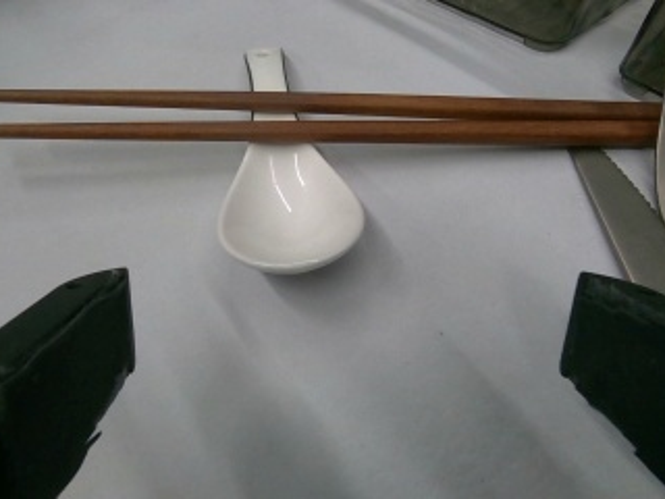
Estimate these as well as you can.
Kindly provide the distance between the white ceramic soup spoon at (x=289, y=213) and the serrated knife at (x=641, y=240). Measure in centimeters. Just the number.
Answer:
10.2
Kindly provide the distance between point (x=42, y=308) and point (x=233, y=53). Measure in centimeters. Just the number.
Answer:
17.8
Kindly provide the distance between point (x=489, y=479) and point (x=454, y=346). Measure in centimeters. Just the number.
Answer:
3.2
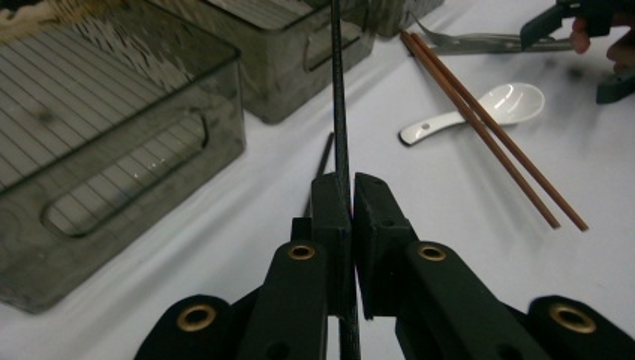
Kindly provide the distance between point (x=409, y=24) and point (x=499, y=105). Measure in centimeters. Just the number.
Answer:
14.5
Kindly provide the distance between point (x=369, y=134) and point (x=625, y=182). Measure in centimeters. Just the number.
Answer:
20.5
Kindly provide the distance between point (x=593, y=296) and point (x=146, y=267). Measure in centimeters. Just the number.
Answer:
26.3
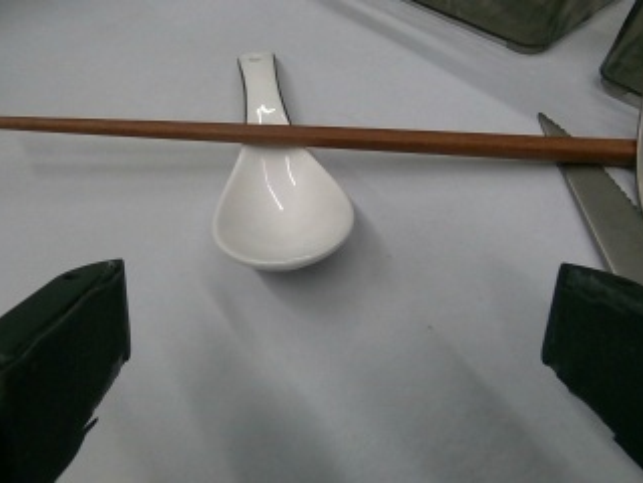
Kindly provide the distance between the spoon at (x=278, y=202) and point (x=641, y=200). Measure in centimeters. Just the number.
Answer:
11.4
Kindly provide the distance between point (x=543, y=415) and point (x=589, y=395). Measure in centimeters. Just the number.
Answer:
3.7
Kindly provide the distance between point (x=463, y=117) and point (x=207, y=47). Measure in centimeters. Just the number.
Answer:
13.1
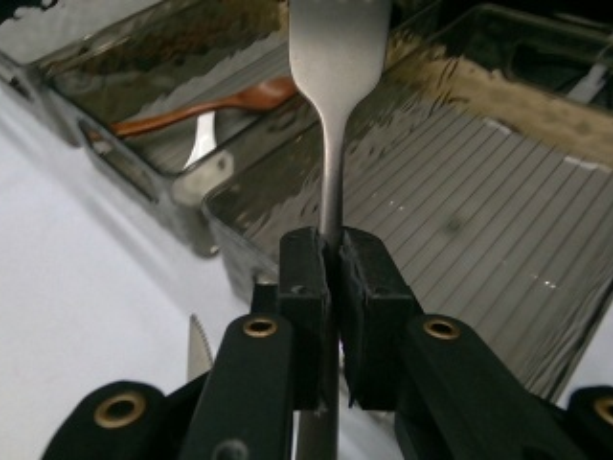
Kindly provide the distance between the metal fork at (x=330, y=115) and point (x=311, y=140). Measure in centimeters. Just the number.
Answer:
15.3
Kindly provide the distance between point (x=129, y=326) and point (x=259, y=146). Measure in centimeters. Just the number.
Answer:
12.9
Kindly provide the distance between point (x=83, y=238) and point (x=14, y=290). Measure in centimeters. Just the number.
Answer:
5.2
